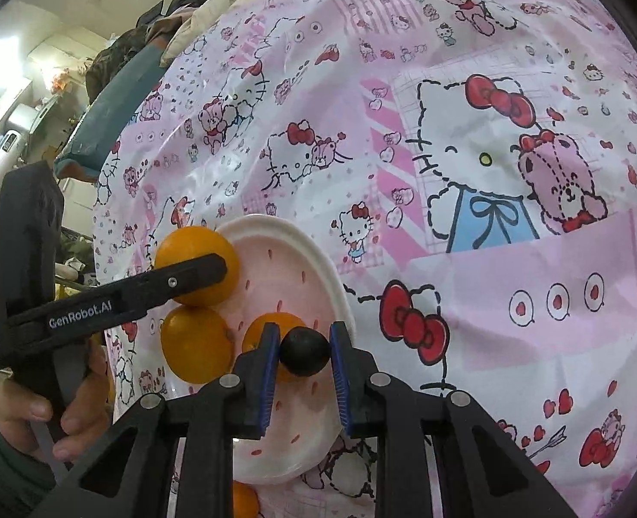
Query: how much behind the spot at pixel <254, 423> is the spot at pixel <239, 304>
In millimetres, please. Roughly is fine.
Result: 147 mm
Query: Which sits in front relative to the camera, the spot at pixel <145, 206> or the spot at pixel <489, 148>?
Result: the spot at pixel <489, 148>
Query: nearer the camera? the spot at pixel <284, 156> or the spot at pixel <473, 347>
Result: the spot at pixel <473, 347>
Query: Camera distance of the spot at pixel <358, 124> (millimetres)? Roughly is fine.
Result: 190 mm
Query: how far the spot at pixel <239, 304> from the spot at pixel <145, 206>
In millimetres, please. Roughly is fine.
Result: 247 mm
